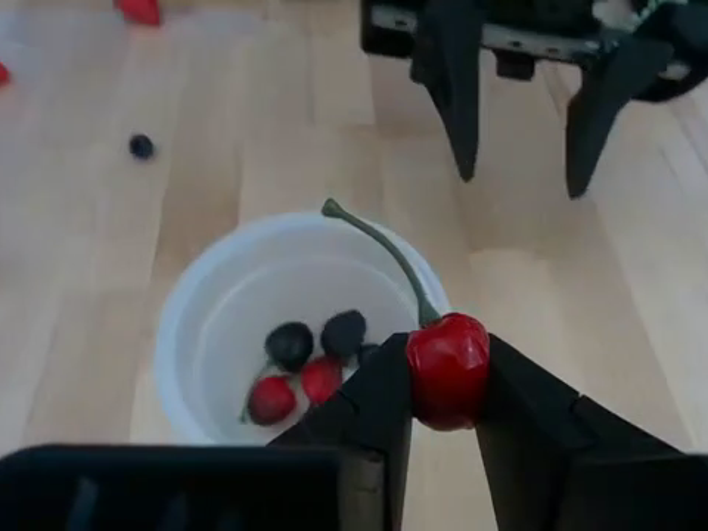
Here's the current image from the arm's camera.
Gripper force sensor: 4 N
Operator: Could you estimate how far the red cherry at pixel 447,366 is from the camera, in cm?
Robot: Around 8.6 centimeters
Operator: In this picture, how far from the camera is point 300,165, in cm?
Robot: Around 32.7 centimeters
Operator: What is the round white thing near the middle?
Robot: A white bowl
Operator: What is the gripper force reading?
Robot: The gripper force sensor reads 4 N.
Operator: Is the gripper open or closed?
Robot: The gripper at the bottom of the picture is closed on an object, while the other one at the top right is open.
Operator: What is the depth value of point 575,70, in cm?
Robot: Around 37.9 centimeters
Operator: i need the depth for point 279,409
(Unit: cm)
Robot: Around 22.6 centimeters
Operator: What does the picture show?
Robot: A gripper holds a red, cherry-like fruit with a green stem near a white bowl of red and dark fruit on a light wooden surface, with a second, open gripper at the top right.
